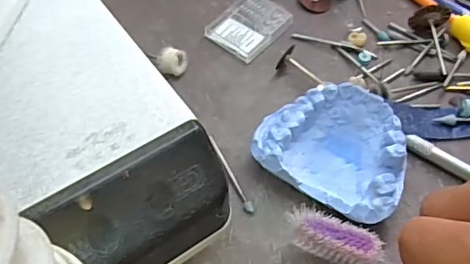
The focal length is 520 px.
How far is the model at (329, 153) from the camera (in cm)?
24.7
